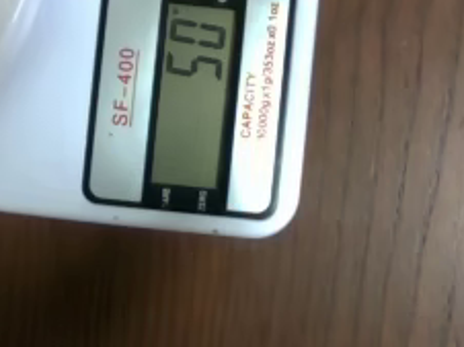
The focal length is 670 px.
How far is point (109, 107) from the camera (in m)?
0.195
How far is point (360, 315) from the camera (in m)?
0.202
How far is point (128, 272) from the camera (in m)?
0.210
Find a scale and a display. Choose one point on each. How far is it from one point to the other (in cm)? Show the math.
Scale: pixel (85, 97), depth: about 19.4 cm
Display: pixel (200, 25), depth: about 19.6 cm
Difference across the image: about 4.0 cm
Depth difference = 19.6 - 19.4 = 0.2 cm
Total distance = sqrt(difference across the image^2 + depth difference^2) = sqrt(4.0^2 + 0.2^2) = 4.0 cm
